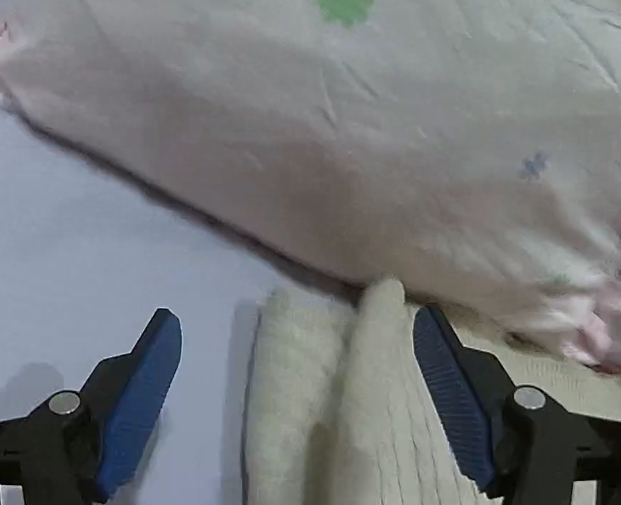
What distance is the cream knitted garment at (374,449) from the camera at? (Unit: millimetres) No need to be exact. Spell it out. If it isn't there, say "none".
one hundred eighty-six millimetres

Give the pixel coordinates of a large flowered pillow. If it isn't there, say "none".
(336,25)

